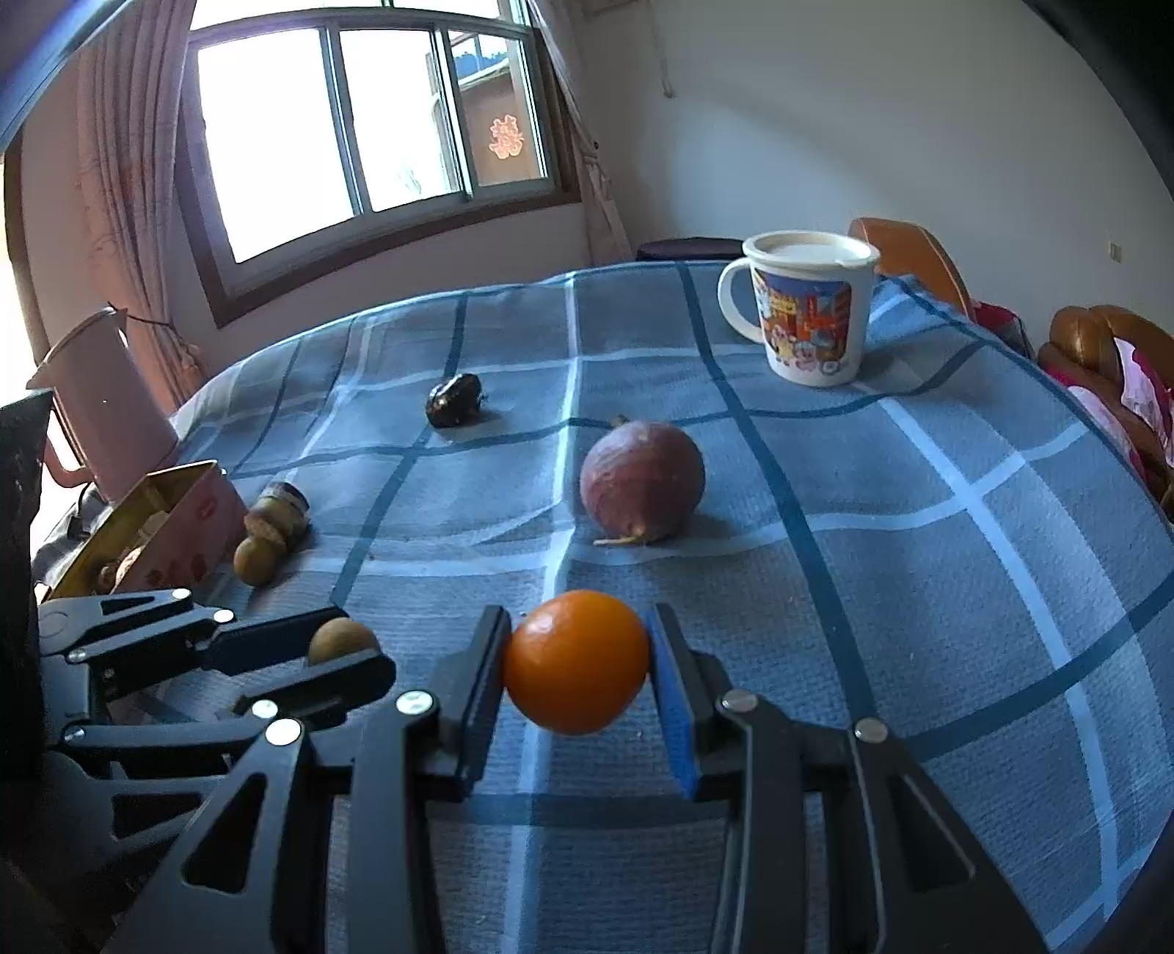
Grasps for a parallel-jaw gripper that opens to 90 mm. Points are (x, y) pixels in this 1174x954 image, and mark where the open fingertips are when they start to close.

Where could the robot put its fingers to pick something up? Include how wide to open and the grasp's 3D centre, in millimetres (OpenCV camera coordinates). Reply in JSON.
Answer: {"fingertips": [[557, 543], [723, 467]], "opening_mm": 81, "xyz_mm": [30, 0, 181]}

